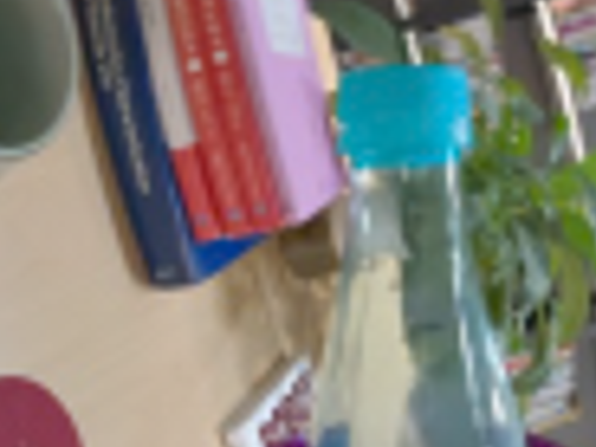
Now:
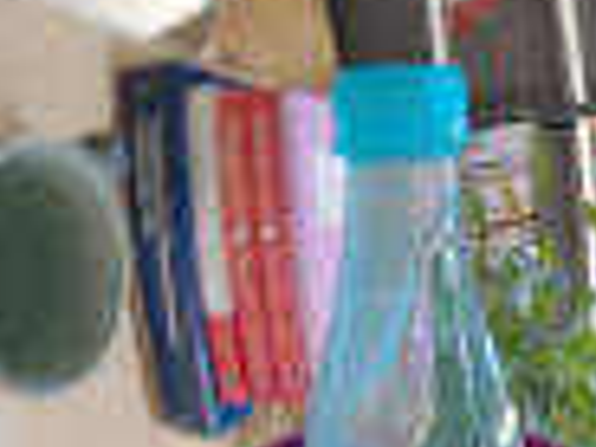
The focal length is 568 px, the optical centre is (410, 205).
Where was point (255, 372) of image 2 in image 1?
[226, 202]
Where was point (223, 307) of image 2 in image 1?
[186, 141]
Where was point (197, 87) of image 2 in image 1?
out of view
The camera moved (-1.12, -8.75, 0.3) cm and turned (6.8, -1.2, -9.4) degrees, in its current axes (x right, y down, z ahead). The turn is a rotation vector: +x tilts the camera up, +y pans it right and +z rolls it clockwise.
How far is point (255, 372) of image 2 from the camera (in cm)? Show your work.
Match in image 1: (226, 202)
Lens distortion: too large to triangulate
Depth by eye ≈ 34.7 cm
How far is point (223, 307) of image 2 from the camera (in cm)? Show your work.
Match in image 1: (186, 141)
Lens distortion: too large to triangulate
Depth by eye ≈ 34.4 cm
